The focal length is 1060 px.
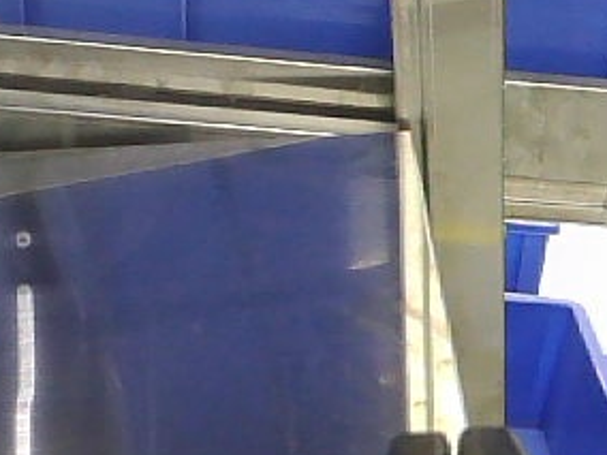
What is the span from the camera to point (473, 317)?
691mm

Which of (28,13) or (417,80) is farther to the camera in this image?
(28,13)

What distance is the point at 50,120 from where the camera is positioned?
66.3 cm

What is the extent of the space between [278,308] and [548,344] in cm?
81.6

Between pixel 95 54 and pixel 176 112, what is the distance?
0.202 ft

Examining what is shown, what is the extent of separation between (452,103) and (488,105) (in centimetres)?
2.2

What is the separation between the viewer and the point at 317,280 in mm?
476

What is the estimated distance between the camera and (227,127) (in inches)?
26.13

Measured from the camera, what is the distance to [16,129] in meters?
0.67

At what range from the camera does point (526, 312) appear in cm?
122.8

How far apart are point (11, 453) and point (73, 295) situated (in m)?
0.11

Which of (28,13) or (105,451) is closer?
(105,451)

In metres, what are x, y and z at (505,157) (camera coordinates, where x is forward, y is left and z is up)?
(0.702, -0.135, 0.048)

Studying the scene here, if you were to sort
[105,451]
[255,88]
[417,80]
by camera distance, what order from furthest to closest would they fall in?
[255,88] → [417,80] → [105,451]

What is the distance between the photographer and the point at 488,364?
2.314 feet

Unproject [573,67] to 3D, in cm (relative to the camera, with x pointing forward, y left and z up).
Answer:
(72.0, -18.7, 11.2)

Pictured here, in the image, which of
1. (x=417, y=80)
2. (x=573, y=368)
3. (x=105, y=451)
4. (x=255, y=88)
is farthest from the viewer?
(x=573, y=368)

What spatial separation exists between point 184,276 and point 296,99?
0.22 metres

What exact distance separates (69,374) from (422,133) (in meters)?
0.30

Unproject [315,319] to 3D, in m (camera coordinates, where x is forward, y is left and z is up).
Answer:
(0.445, -0.005, -0.039)

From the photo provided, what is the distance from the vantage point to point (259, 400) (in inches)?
15.51

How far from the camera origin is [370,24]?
28.09 inches

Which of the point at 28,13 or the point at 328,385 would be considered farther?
the point at 28,13
